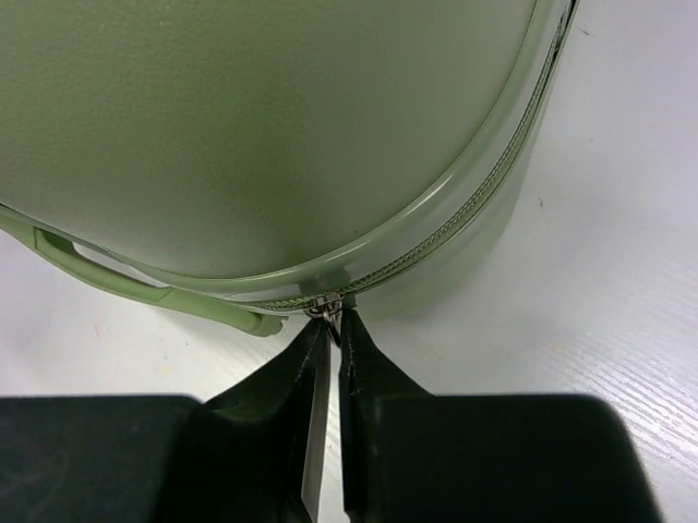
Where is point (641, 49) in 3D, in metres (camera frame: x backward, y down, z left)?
(-0.231, -0.117, -0.158)

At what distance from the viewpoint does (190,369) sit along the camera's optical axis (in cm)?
28.2

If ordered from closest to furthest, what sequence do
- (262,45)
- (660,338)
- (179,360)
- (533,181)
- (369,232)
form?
1. (262,45)
2. (369,232)
3. (660,338)
4. (533,181)
5. (179,360)

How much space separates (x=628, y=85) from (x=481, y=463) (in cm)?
26.5

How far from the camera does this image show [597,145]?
22.5cm

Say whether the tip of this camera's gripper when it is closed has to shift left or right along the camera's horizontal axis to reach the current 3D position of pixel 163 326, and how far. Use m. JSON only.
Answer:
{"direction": "left", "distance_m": 0.127}

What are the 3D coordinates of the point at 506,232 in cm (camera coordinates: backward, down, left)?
(-22.9, -1.7, -8.3)

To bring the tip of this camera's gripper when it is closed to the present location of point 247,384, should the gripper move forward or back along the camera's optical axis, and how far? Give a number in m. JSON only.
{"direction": "back", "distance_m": 0.065}

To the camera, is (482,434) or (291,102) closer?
(482,434)

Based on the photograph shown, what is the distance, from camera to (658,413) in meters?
0.184

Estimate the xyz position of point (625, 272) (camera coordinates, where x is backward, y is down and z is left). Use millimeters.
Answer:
(-203, 4, -130)

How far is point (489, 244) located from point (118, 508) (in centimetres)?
22.2

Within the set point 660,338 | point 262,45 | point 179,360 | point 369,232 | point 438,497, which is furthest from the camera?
point 179,360

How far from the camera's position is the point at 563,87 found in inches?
9.44

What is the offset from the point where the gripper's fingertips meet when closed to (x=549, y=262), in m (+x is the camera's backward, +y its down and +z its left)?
(-0.068, -0.021, -0.105)

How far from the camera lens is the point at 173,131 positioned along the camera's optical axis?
0.273 ft

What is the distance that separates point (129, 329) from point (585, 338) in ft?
0.964

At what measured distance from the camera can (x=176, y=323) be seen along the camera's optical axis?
0.973ft

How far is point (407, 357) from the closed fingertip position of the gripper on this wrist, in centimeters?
9.4

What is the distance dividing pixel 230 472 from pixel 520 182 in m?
0.230

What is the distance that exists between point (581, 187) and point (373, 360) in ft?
0.587

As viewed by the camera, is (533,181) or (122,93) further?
(533,181)

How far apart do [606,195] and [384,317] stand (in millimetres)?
131

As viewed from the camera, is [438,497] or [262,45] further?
[262,45]

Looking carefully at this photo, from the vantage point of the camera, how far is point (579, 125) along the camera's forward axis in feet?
0.756

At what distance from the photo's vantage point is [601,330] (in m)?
0.200

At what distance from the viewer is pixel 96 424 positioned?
0.033 meters
